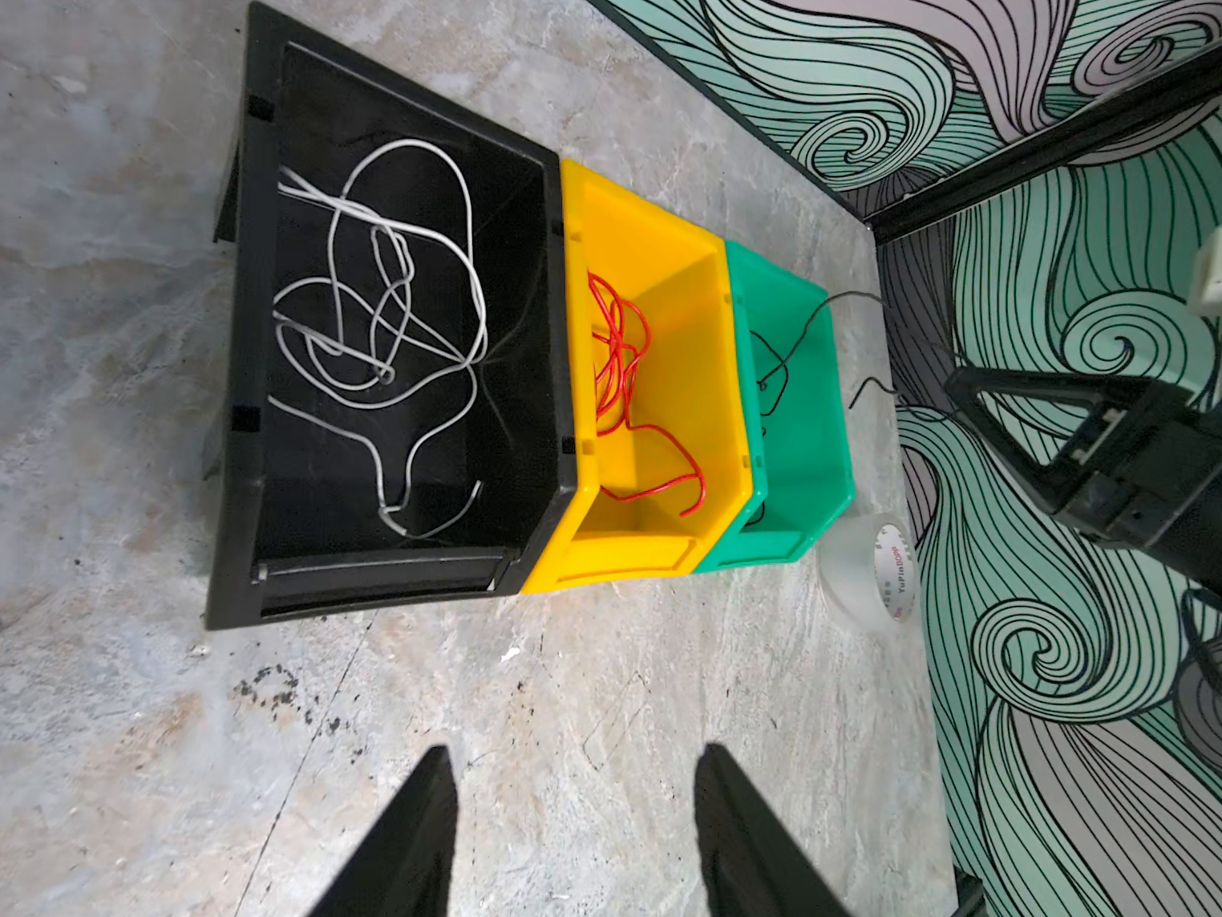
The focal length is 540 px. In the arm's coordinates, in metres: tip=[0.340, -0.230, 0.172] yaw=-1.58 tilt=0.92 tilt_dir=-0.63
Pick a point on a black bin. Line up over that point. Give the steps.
Black bin: at (325, 536)
Where the gripper would land: (321, 675)
Gap right in the picture ≈ -0.004 m
Gap up in the picture ≈ 0.052 m
Picture right, in the arm's axes = (cos(yaw), sin(yaw)) = (cos(-1.58), sin(-1.58)) = (-0.009, -1.000)
Picture up, in the arm's axes = (-sin(yaw), cos(yaw)) = (1.000, -0.009)
Move = gap right × picture right + gap up × picture up = -0.004 × (-0.009, -1.000) + 0.052 × (1.000, -0.009) = (0.052, 0.004) m
Target = tip + move = (0.340, -0.230) + (0.052, 0.004) = (0.392, -0.226) m
Length of the move = √(0.052² + 0.004²) = 0.052 m
Lined up already (within 0.02 m)? 0.052 ≥ 0.02, so no
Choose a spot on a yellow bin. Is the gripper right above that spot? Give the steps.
Yellow bin: at (636, 245)
Where the gripper would land: (321, 675)
Gap right in the picture ≈ 0.124 m
Gap up in the picture ≈ 0.201 m
Picture right, in the arm's axes = (cos(yaw), sin(yaw)) = (cos(-1.58), sin(-1.58)) = (-0.009, -1.000)
Picture up, in the arm's axes = (-sin(yaw), cos(yaw)) = (1.000, -0.009)
Move = gap right × picture right + gap up × picture up = 0.124 × (-0.009, -1.000) + 0.201 × (1.000, -0.009) = (0.200, -0.126) m
Target = tip + move = (0.340, -0.230) + (0.200, -0.126) = (0.540, -0.356) m
Length of the move = √(0.200² + (-0.126)²) = 0.236 m
Lined up (within 0.02 m)? 0.236 ≥ 0.02, so no
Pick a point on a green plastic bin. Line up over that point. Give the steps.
Green plastic bin: at (796, 419)
Where the gripper would land: (321, 675)
Gap right in the picture ≈ 0.296 m
Gap up in the picture ≈ 0.145 m
Picture right, in the arm's axes = (cos(yaw), sin(yaw)) = (cos(-1.58), sin(-1.58)) = (-0.009, -1.000)
Picture up, in the arm's axes = (-sin(yaw), cos(yaw)) = (1.000, -0.009)
Move = gap right × picture right + gap up × picture up = 0.296 × (-0.009, -1.000) + 0.145 × (1.000, -0.009) = (0.142, -0.297) m
Target = tip + move = (0.340, -0.230) + (0.142, -0.297) = (0.482, -0.527) m
Length of the move = √(0.142² + (-0.297)²) = 0.329 m
Lined up already (within 0.02 m)? 0.329 ≥ 0.02, so no
